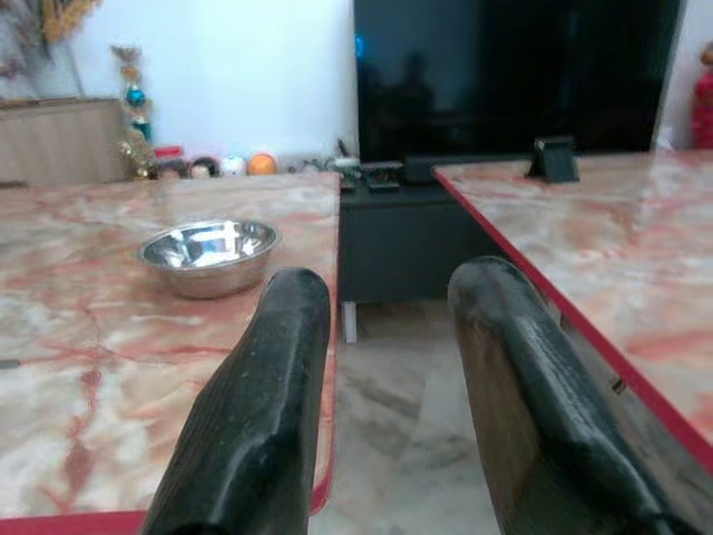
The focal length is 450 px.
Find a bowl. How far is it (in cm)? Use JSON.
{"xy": [224, 245], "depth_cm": 51.9}
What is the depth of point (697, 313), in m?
0.384
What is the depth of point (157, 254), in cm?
48.7
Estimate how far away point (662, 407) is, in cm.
29.2
